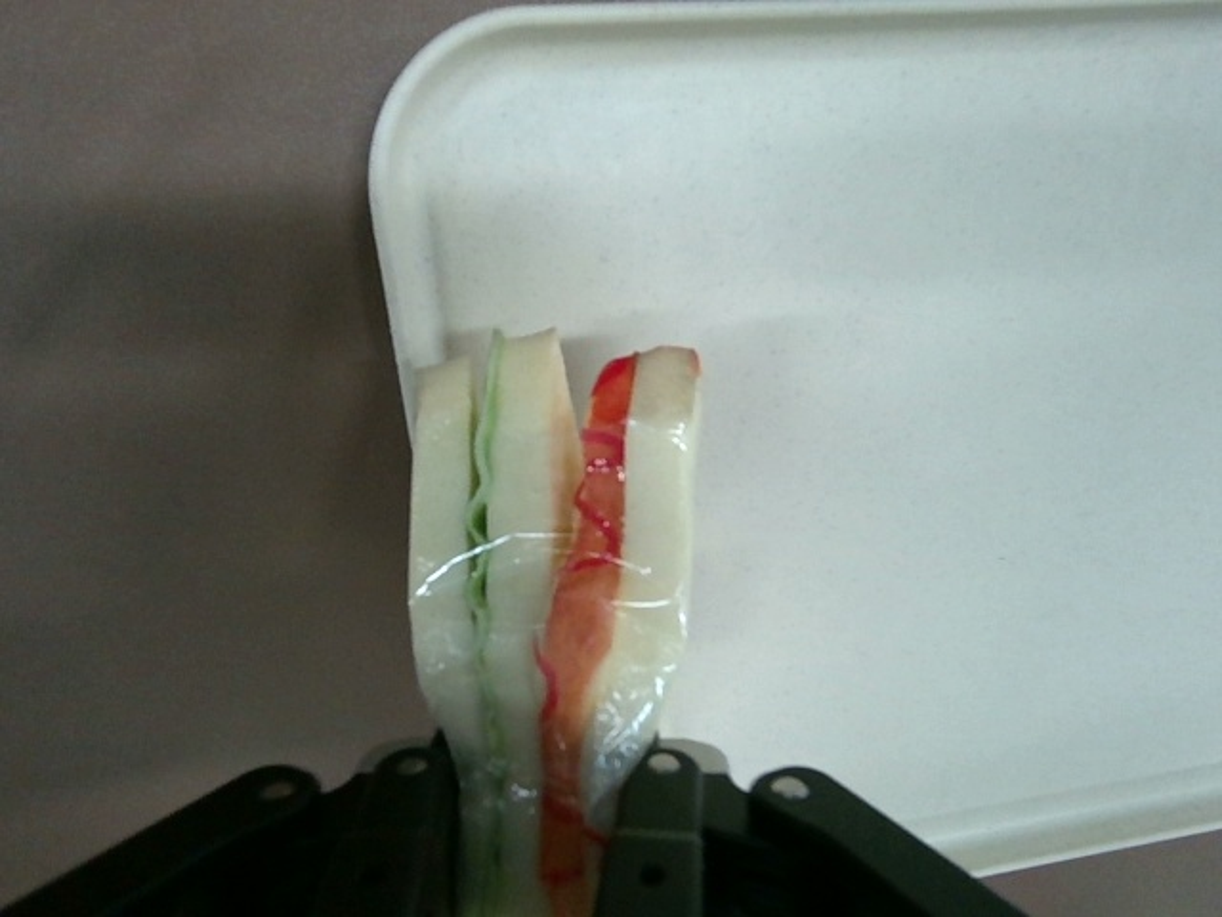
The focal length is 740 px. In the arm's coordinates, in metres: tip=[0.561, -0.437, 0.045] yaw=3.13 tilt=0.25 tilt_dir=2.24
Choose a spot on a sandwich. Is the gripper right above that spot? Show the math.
Sandwich: at (554, 533)
Spot straight below the gripper: (546, 608)
Error right in the picture ≈ -0.002 m
Error up in the picture ≈ 0.056 m
Picture right, in the arm's axes = (cos(yaw), sin(yaw)) = (cos(3.13), sin(3.13)) = (-1.000, 0.012)
Picture up, in the arm's axes = (-sin(yaw), cos(yaw)) = (-0.012, -1.000)
Move = error right × picture right + error up × picture up = -0.002 × (-1.000, 0.012) + 0.056 × (-0.012, -1.000) = (0.001, -0.056) m
Goal = tip + move = (0.561, -0.437) + (0.001, -0.056) = (0.562, -0.493) m
Distance to move = √(0.001² + (-0.056)²) = 0.056 m
Lined up (within 0.02 m)? 0.056 ≥ 0.02, so no
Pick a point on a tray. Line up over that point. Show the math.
Tray: at (915, 287)
Spot straight below the gripper: (546, 608)
Error right in the picture ≈ 0.096 m
Error up in the picture ≈ 0.083 m
Picture right, in the arm's axes = (cos(yaw), sin(yaw)) = (cos(3.13), sin(3.13)) = (-1.000, 0.012)
Picture up, in the arm's axes = (-sin(yaw), cos(yaw)) = (-0.012, -1.000)
Move = error right × picture right + error up × picture up = 0.096 × (-1.000, 0.012) + 0.083 × (-0.012, -1.000) = (-0.097, -0.082) m
Goal = tip + move = (0.561, -0.437) + (-0.097, -0.082) = (0.464, -0.519) m
Distance to move = √((-0.097)² + (-0.082)²) = 0.127 m
Lined up already (within 0.02 m)? 0.127 ≥ 0.02, so no
